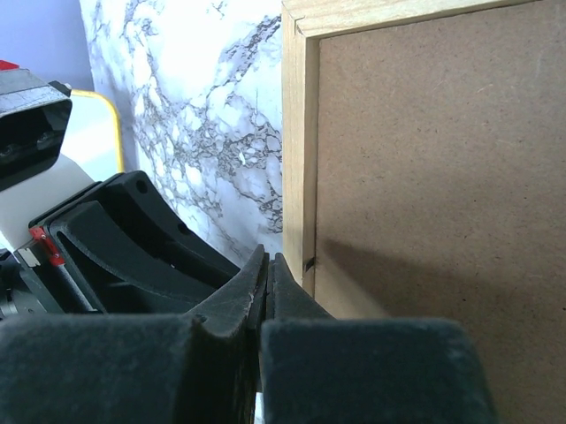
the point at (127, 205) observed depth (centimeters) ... 18
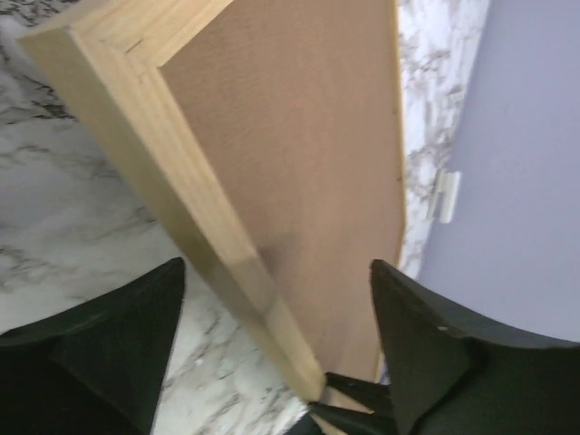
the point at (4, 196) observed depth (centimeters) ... 14
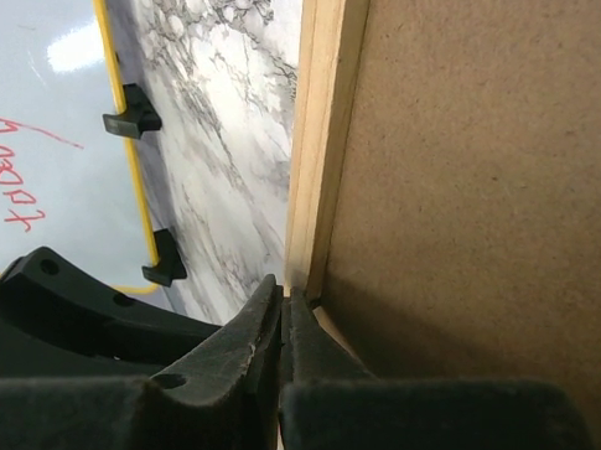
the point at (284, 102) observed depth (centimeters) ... 16
